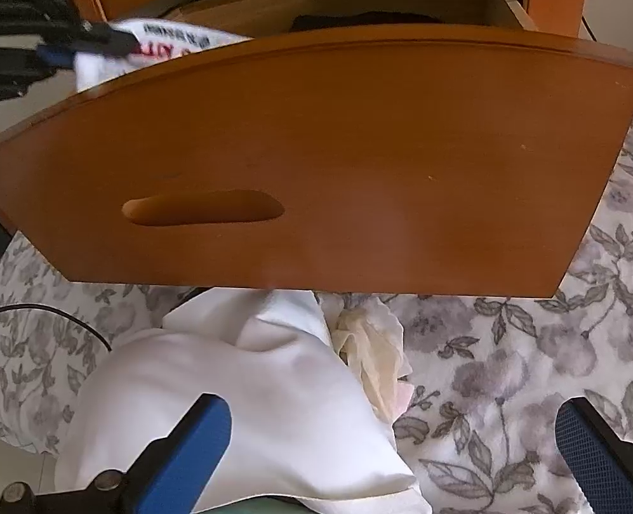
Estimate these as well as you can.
What's the z-distance of the spot at (437, 328) from the camera? Roughly is fine.
Close to 13 inches.

Camera distance of the spot at (527, 336)? Roughly is fine.
That's 12 inches.

How far is the spot at (491, 462) from where the picture was taken? Roughly is fine.
Roughly 10 inches.

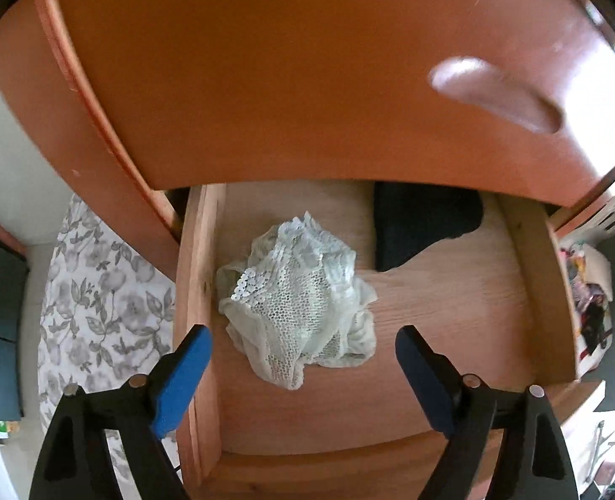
What's the z-distance of the spot at (245, 58) from the camera? Roughly is fine.
Close to 3 inches.

Camera distance of the spot at (109, 388)? Roughly is fine.
That's 11 inches.

How far is the spot at (201, 147) from where the picture was taken? Roughly is fine.
Roughly 4 inches.

